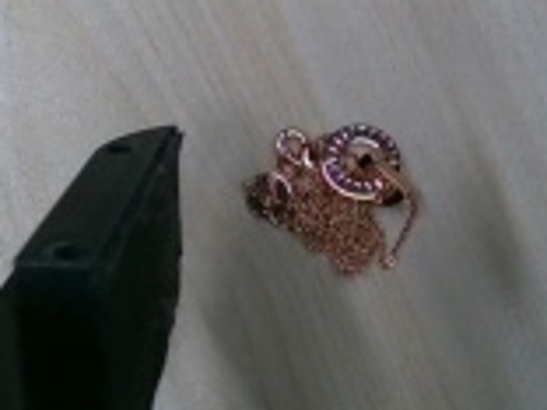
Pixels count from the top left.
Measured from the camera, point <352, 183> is 12 cm away.
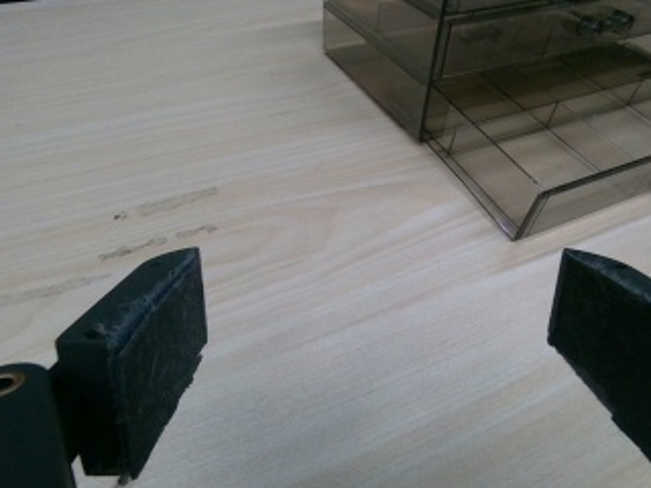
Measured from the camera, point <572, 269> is 9 cm away.
